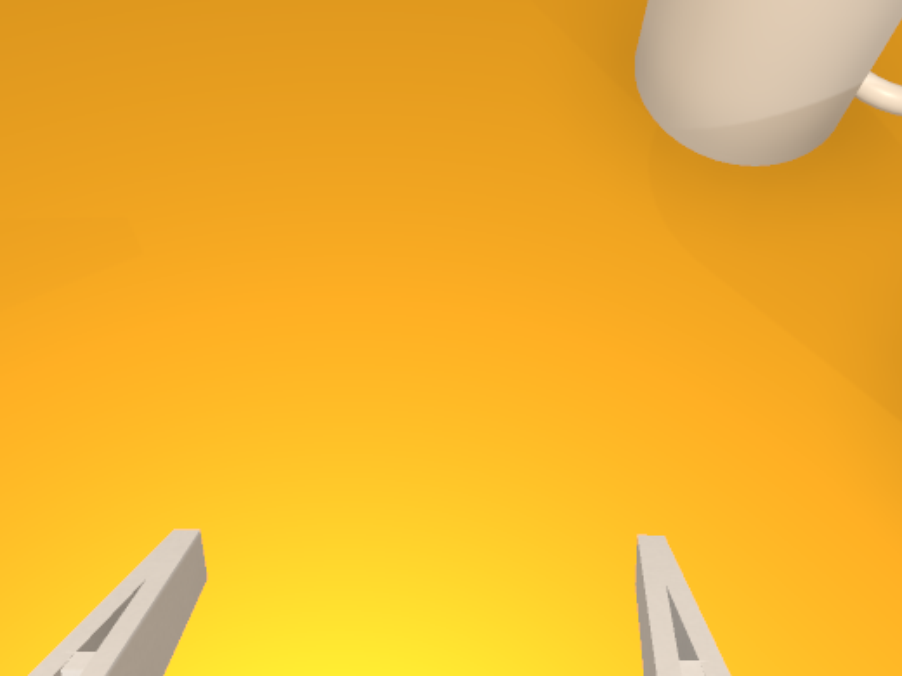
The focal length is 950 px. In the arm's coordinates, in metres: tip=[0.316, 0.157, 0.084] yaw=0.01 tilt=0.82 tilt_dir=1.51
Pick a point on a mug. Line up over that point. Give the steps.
Mug: at (791, 44)
Spot straight below the gripper: (449, 633)
Gap right in the picture ≈ 0.094 m
Gap up in the picture ≈ 0.158 m
Picture right, in the arm's axes = (cos(yaw), sin(yaw)) = (cos(0.01), sin(0.01)) = (1.000, 0.010)
Picture up, in the arm's axes = (-sin(yaw), cos(yaw)) = (-0.010, 1.000)
Move = gap right × picture right + gap up × picture up = 0.094 × (1.000, 0.010) + 0.158 × (-0.010, 1.000) = (0.092, 0.159) m
New position = tip + move = (0.316, 0.157) + (0.092, 0.159) = (0.408, 0.316) m
Distance to move = √(0.092² + 0.159²) = 0.184 m
Lined up to begin with (within 0.02 m)? 0.184 ≥ 0.02, so no
